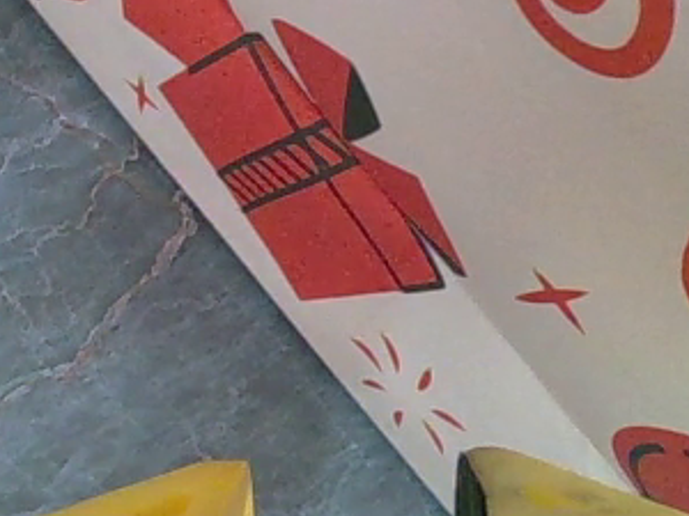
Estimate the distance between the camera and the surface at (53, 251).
17.2 cm

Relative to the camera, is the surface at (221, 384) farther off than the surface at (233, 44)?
yes

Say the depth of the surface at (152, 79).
14.6 cm

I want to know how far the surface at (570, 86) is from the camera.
7.9 cm

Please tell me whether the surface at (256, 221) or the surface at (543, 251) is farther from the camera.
the surface at (256, 221)

